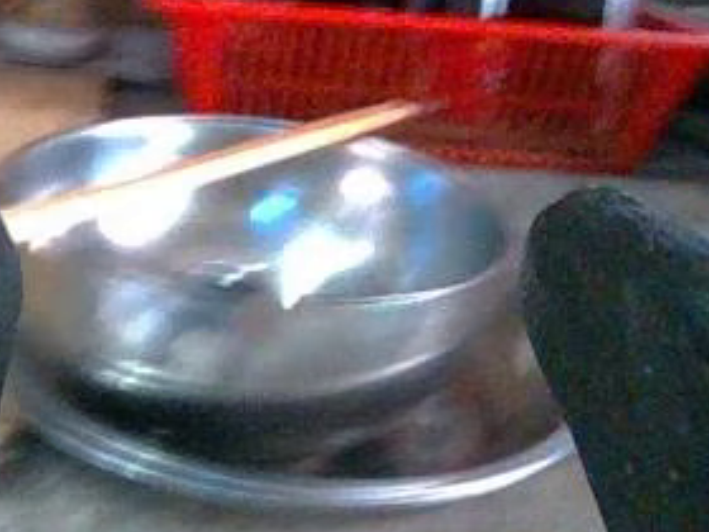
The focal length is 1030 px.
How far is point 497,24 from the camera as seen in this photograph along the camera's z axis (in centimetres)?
52.1

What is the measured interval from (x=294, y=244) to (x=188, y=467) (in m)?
0.10

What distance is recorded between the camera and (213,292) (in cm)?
22.5

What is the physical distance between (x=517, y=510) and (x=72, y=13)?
448mm

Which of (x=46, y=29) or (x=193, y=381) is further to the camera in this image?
(x=46, y=29)

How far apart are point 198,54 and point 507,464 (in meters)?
0.31

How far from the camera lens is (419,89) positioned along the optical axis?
541 mm

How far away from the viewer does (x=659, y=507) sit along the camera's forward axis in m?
0.08

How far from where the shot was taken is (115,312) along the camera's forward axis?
0.765 ft

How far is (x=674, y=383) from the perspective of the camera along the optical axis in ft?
0.26

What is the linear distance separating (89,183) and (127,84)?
1.110 feet

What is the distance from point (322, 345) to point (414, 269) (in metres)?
0.08

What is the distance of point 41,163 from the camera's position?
290 mm

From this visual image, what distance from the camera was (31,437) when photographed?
0.27m

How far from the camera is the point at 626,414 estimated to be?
89 millimetres

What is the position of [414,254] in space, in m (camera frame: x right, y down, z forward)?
(0.017, -0.004, 0.308)

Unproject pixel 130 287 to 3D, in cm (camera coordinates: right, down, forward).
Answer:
(-5.0, 0.5, 22.8)

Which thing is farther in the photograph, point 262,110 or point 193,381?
point 262,110

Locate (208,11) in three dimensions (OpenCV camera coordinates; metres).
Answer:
(-0.069, -0.123, 0.485)
